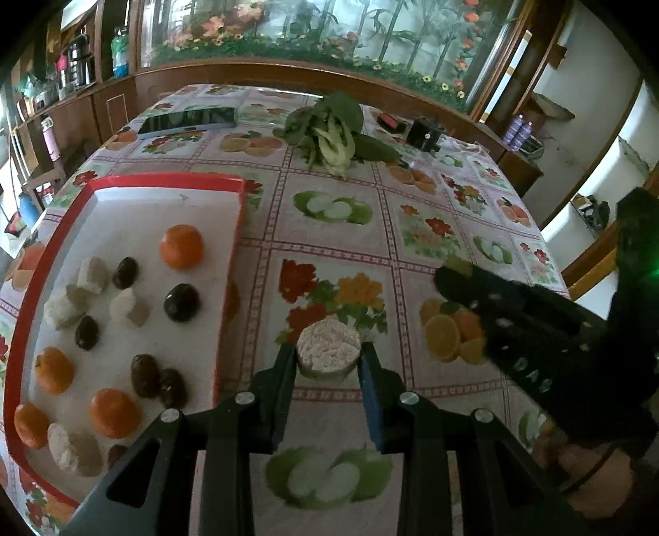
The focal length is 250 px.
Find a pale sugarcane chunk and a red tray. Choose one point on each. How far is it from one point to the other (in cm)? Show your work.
Pale sugarcane chunk: pixel (328, 349), depth: about 10.7 cm
Red tray: pixel (124, 182), depth: about 18.5 cm
Difference in the image plane: about 25.0 cm
Depth difference = 18.5 - 10.7 = 7.8 cm
Straight-line distance = sqrt(difference in the image plane^2 + depth difference^2) = sqrt(25.0^2 + 7.8^2) = 26.2 cm
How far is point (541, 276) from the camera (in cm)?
29.6
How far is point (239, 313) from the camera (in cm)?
17.6
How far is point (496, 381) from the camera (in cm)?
19.4
